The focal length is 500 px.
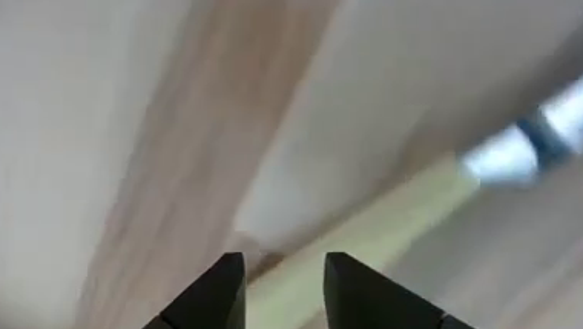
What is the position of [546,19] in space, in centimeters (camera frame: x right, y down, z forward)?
(5.0, -2.9, 10.5)

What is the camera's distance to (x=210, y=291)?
0.269ft

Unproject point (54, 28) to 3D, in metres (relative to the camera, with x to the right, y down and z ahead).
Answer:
(-0.062, -0.035, 0.125)

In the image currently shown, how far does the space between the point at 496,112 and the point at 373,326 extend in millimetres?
60

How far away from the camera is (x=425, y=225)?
0.420 feet

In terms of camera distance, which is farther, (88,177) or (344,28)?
(88,177)

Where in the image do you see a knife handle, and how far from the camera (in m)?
[359, 242], 0.133 m

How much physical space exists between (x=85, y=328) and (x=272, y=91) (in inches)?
4.46

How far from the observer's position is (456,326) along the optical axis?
0.073 metres

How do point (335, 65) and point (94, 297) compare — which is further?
point (94, 297)

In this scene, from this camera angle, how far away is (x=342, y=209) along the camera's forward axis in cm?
13.1

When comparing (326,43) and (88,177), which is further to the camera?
(88,177)

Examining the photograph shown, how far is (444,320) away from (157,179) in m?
0.089

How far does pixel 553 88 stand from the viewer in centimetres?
11.0

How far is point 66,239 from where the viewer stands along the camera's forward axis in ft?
0.503

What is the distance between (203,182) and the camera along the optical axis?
13.5cm

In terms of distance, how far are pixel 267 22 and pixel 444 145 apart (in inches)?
1.94

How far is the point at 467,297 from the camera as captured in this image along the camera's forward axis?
0.134m
